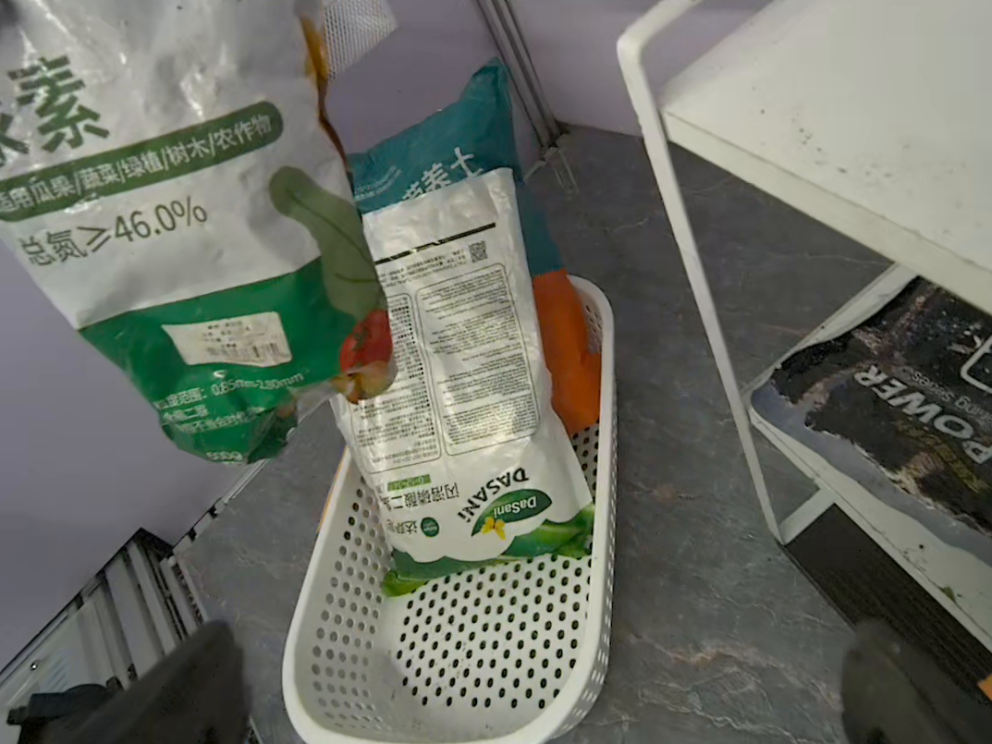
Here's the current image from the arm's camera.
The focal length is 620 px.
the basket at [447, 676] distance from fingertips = 43.5 centimeters.
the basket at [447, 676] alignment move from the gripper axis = Left by 6.9 centimeters, then down by 35.5 centimeters.
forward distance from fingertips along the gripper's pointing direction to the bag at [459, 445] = 31.0 centimeters.
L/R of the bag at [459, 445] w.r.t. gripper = Left.
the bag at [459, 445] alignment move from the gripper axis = Left by 5.9 centimeters, then down by 20.4 centimeters.
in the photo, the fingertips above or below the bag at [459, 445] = Below.
